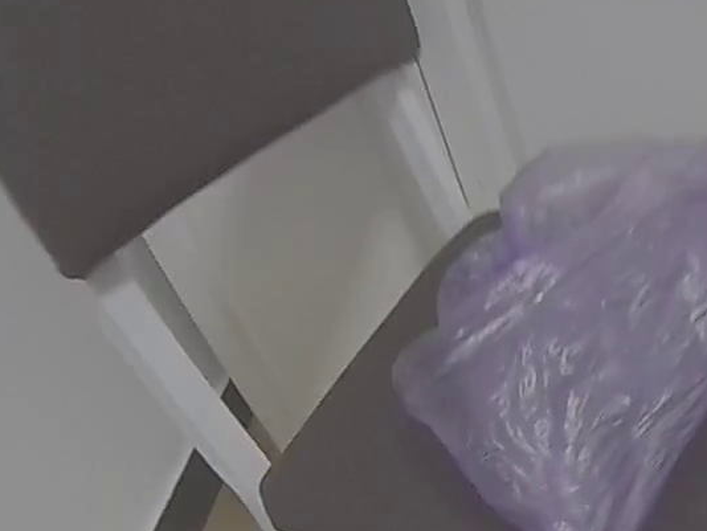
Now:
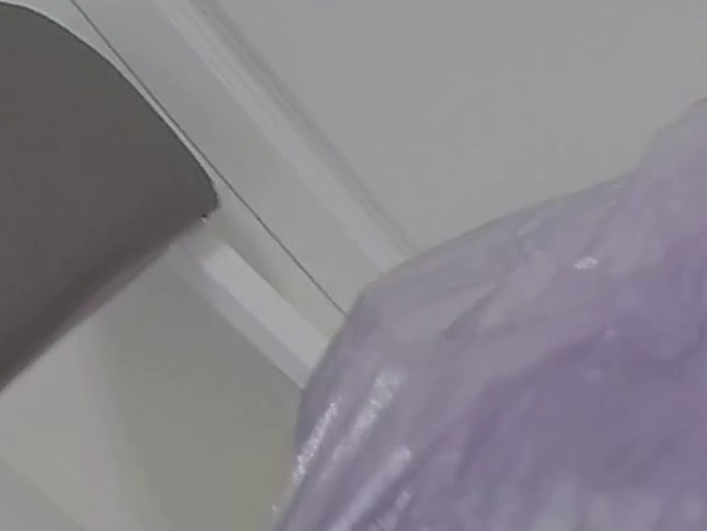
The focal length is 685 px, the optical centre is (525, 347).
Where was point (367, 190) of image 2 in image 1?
[502, 82]
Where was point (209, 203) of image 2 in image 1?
[416, 54]
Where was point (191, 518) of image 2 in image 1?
[257, 266]
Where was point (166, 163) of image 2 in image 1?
[404, 24]
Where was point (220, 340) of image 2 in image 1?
[354, 143]
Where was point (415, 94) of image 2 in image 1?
[557, 38]
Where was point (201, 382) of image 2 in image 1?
[323, 167]
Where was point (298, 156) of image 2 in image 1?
[468, 46]
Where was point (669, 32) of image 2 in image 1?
out of view
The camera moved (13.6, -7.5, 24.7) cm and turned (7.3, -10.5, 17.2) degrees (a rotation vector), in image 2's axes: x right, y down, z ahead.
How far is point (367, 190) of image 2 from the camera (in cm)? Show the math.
Match in image 1: (502, 82)
Lens distortion: too large to triangulate
Depth by eye ≈ 42.9 cm
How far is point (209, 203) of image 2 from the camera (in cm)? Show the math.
Match in image 1: (416, 54)
Lens distortion: too large to triangulate
Depth by eye ≈ 37.9 cm
